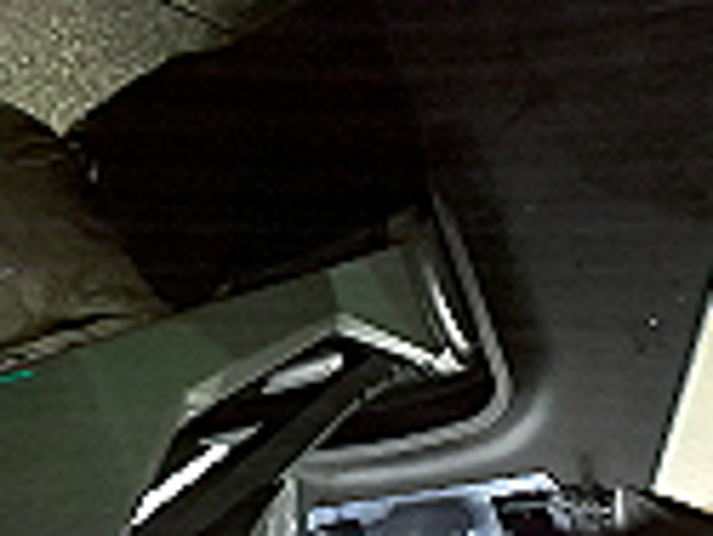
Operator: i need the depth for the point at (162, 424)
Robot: Approximately 14.9 cm.
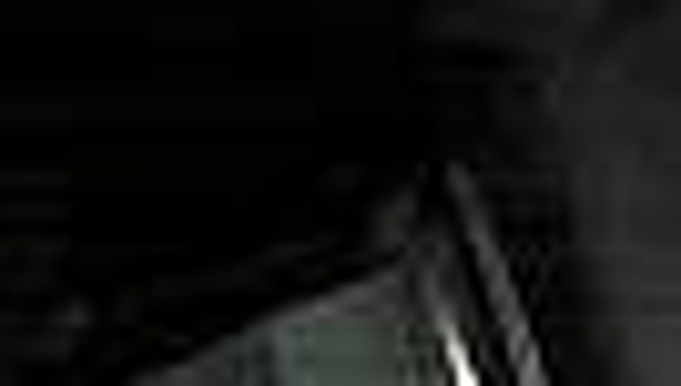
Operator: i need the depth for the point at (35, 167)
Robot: Approximately 50.9 cm.
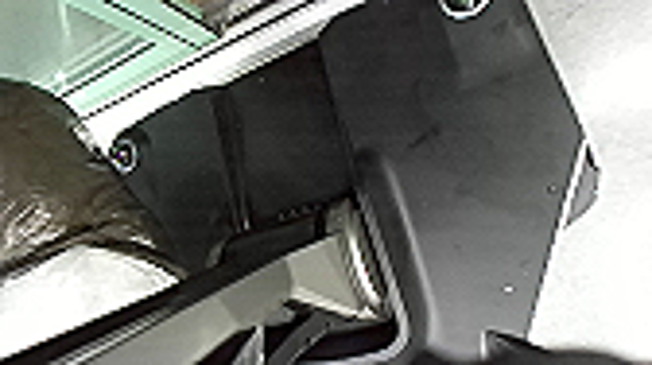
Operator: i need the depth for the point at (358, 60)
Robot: Approximately 42.6 cm.
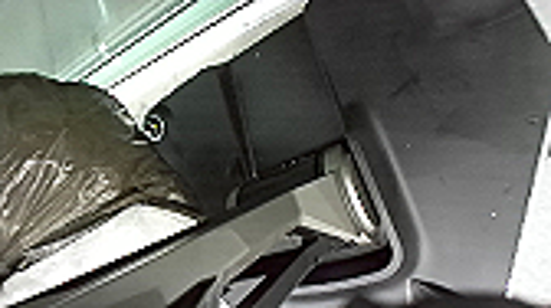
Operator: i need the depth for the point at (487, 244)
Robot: Approximately 33.3 cm.
